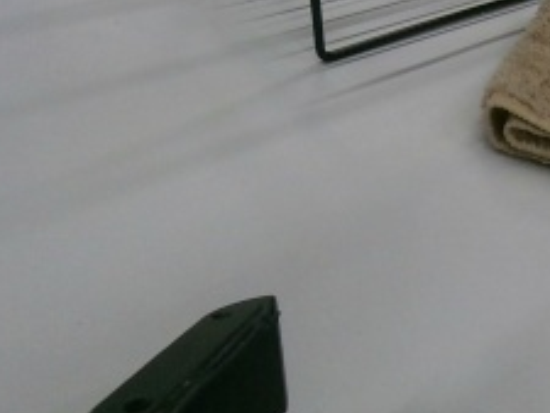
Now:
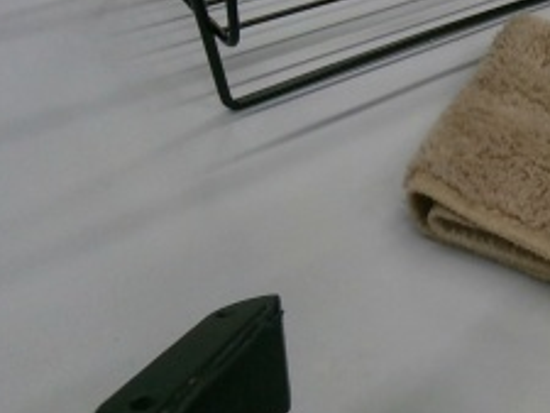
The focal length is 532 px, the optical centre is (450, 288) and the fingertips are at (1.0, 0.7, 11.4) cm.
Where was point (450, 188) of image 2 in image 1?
[522, 103]
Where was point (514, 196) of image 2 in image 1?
out of view
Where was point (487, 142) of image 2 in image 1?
[547, 75]
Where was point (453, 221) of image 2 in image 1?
[526, 130]
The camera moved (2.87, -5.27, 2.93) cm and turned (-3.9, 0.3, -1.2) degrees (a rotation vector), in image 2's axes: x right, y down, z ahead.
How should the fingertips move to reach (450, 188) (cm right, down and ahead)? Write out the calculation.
Same point in image 1: (522, 103)
Lens distortion: small
With the camera's turn undone = (522, 103) rotated by (3.9, -0.3, 1.2) degrees = (525, 63)
Disparity in y = 63 - 188 = -125 px
Pixels from centre = 63 - 288 = -225 px
Depth = (focal length * move down - pixels from centre * move ahead) / disparity = (532 * (-5.27) - (-225) * 2.93) / (-125) = (-2803.64 - (-659.25)) / (-125) = -2144.39 / (-125) = 17.2 cm
Right of the camera = (x - centre x) * depth / focal length = (450 - 450) * 17.2 / 532 = 0.0 cm
Down from the camera = (y - centre y) * depth / focal length = (188 - 288) * 17.2 / 532 = -3.2 cm
From the fingertips = (right, down, depth) - fingertips = (0.0, -3.2, 17.2) - (1.0, 0.7, 11.4) = (-1.0, -3.9, 5.8) cm
Would closing now pinch that exact spot? no
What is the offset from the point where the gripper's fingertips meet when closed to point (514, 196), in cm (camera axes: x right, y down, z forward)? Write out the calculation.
Same point in image 1: out of view, so can't triangulate
Depth ~ 17.7 cm
Right of the camera = (x - centre x) * depth / focal length = (514 - 450) * 17.7 / 532 = 2.1 cm
Down from the camera = (y - centre y) * depth / focal length = (196 - 288) * 17.7 / 532 = -3.1 cm
From the fingertips = (right, down, depth) - fingertips = (2.1, -3.1, 17.7) - (1.0, 0.7, 11.4) = (1.1, -3.8, 6.3) cm
Would closing now pinch that exact spot? no
